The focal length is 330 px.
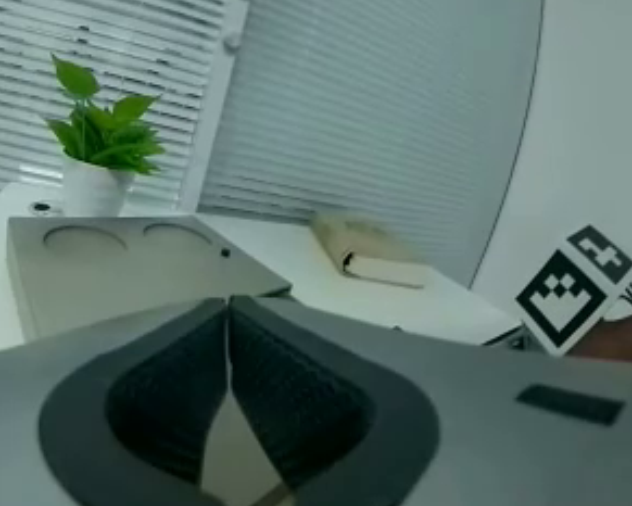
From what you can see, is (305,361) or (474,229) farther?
(474,229)

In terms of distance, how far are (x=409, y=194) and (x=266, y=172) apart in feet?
1.428

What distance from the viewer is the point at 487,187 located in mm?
1114

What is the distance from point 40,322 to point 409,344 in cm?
20.4

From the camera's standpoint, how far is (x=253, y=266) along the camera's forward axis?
1.183 ft

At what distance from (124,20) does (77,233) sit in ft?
1.270

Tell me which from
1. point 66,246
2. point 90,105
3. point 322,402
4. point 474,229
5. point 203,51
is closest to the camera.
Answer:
point 322,402

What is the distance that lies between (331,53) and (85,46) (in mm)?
486

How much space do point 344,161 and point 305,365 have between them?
69.8 centimetres

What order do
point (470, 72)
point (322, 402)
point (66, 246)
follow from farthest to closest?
point (470, 72), point (66, 246), point (322, 402)

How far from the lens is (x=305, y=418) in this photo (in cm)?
8.9

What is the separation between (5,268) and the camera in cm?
23.8

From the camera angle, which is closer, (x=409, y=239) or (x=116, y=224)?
(x=116, y=224)

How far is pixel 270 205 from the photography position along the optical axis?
2.263ft

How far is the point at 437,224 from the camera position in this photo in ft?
3.379

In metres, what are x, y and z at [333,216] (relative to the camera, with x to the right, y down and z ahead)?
(0.039, -0.079, 0.728)

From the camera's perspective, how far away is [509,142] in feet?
3.596

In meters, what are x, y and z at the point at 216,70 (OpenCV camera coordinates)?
(-0.165, -0.314, 0.488)

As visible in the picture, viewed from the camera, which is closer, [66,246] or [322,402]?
[322,402]

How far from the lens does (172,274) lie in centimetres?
28.5

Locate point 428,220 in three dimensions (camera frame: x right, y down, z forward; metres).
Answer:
(0.335, -0.086, 0.996)

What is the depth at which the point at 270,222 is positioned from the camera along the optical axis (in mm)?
699

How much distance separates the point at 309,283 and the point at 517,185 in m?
1.059
